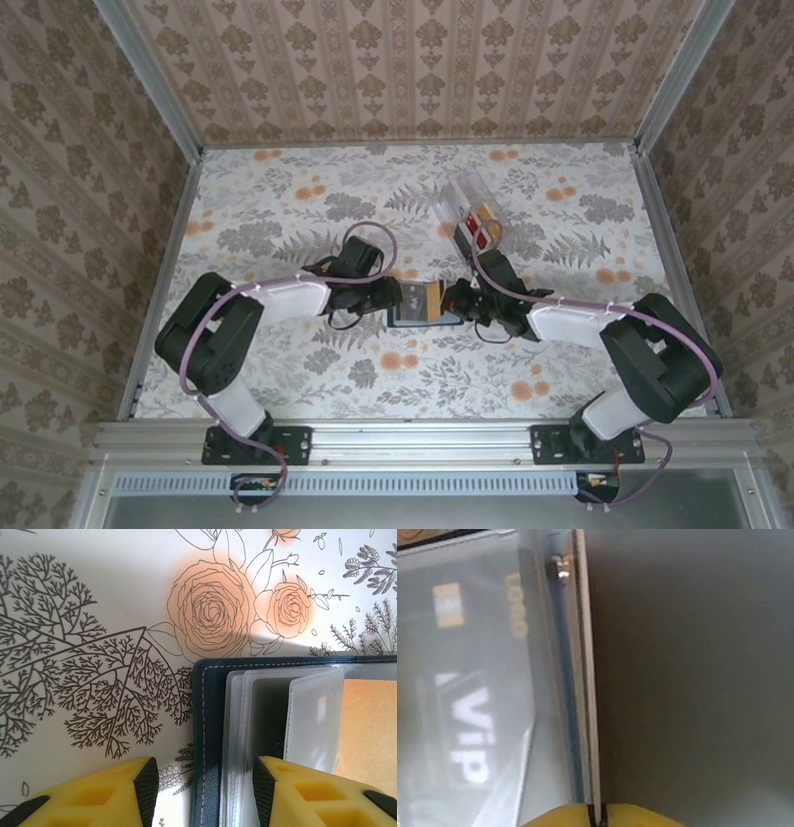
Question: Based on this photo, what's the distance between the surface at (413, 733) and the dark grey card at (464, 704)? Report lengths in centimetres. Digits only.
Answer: 2

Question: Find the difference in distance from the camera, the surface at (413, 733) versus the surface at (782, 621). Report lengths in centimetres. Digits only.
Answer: 6

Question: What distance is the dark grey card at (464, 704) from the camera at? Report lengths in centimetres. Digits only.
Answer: 15

